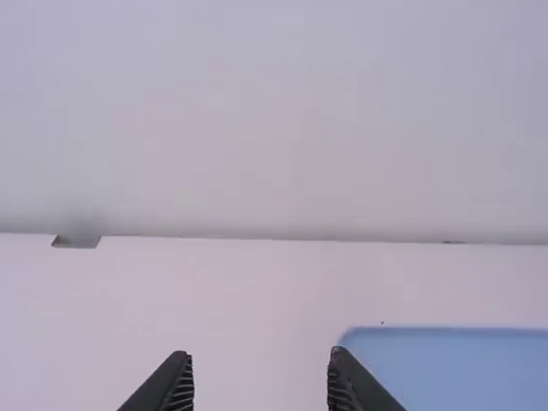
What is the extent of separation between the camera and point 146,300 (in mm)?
471

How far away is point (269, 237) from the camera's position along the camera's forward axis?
2.030 ft

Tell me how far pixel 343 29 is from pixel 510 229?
405 mm

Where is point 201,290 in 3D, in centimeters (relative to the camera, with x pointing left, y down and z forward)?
(9.1, 10.7, 49.3)

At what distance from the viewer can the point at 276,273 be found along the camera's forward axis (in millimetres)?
531

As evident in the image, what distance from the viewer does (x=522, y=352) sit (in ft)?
1.435

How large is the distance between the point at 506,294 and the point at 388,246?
0.540ft

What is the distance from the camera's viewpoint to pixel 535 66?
50.4 centimetres

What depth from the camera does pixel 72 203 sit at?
576 mm

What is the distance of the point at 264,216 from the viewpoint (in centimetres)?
59.8

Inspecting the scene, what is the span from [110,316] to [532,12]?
59.6 centimetres

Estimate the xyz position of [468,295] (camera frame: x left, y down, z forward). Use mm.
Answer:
(-253, 118, 522)

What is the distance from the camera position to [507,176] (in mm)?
580

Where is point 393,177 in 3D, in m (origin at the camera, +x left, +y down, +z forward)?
(-0.168, -0.040, 0.574)

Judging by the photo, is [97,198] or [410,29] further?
[97,198]

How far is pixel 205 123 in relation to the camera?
52.3cm

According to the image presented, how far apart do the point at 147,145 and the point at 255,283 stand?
0.771ft

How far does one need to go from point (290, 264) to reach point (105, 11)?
15.11 inches

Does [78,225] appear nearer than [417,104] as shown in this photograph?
No

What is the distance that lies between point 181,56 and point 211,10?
0.063 m

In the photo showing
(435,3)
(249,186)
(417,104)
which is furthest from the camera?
(249,186)

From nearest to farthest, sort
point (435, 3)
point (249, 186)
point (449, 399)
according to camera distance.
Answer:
point (449, 399), point (435, 3), point (249, 186)
